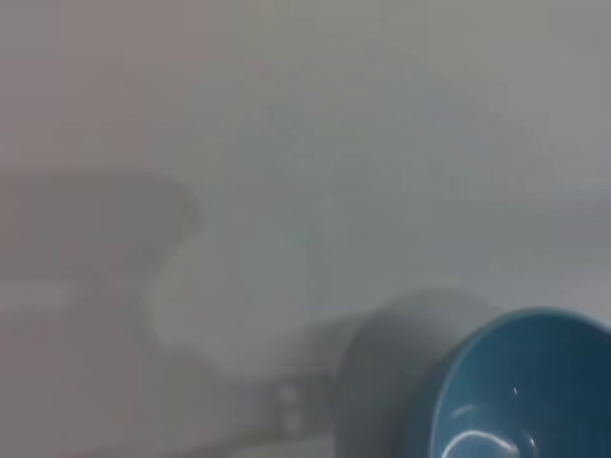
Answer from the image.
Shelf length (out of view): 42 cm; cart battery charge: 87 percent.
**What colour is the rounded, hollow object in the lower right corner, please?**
It is blue.

**From where the camera stands, is the point at column 521, row 20 or the blue bowl near column 519, row 391 closer? Format: JSON**
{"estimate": "blue bowl near column 519, row 391"}

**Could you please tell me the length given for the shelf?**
42 cm

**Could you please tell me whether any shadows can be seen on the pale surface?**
Yes, there are shadows.

**Is the point at column 153, row 413 out past 20 inches from the camera? Format: JSON**
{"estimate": false}

**how far the blue bowl near column 519, row 391 from the point at column 545, row 405
Measure in inches. Format: JSON**
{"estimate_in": 0.6}

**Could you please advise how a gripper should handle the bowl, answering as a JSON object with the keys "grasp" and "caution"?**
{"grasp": "pinch the rim with one finger inside and one outside", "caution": "grip gently and keep it level, as the surface looks smooth and may slip"}

